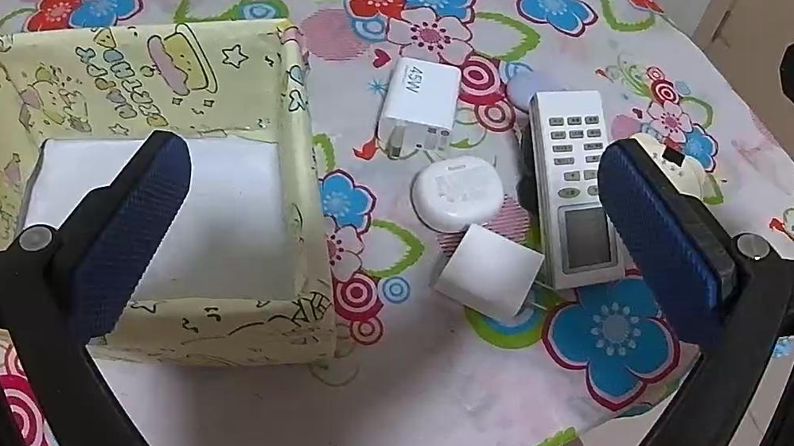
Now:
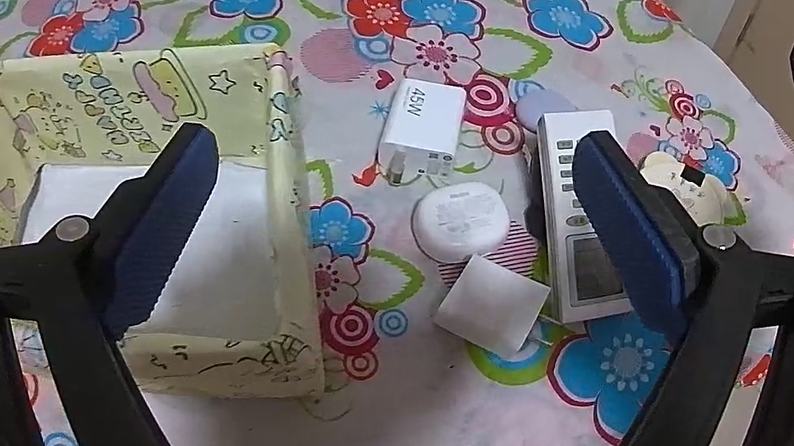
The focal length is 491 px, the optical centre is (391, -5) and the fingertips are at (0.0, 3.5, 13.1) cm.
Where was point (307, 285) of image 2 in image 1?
[324, 249]
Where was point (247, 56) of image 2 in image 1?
[260, 31]
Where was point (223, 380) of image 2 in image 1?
[246, 343]
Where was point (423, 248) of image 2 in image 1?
[423, 218]
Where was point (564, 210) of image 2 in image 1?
[556, 183]
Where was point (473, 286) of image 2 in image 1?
[472, 255]
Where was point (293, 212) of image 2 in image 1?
[312, 179]
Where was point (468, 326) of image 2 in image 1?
[467, 292]
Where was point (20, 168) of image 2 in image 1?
[24, 144]
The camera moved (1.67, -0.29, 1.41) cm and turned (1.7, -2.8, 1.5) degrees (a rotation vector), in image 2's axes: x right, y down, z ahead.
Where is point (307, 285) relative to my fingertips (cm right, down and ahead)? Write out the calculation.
In image 1: (324, 249)
Lens distortion: too large to triangulate
Estimated depth ≈ 14.6 cm
Right of the camera ≈ -2.9 cm
Down from the camera ≈ 10.0 cm
From the fingertips = (right, down, depth) − fingertips = (-2.9, 10.0, 14.6) − (0.0, 3.5, 13.1) = (-2.9, 6.5, 1.5) cm
If I closed now, would that point be between the fingertips? no
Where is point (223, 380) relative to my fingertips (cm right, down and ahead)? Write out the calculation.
In image 1: (246, 343)
Lens distortion: too large to triangulate
Estimated depth ≈ 12.8 cm
Right of the camera ≈ -6.1 cm
Down from the camera ≈ 13.9 cm
From the fingertips = (right, down, depth) − fingertips = (-6.1, 13.9, 12.8) − (0.0, 3.5, 13.1) = (-6.1, 10.4, -0.3) cm
If I closed now, would that point be between the fingertips? no
